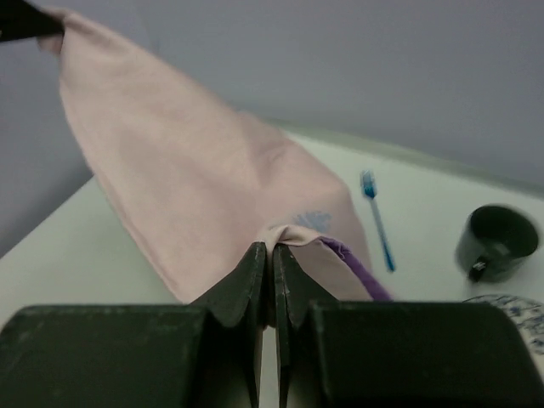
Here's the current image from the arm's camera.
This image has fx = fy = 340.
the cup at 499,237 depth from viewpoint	49.8 cm
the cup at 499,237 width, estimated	11.0 cm
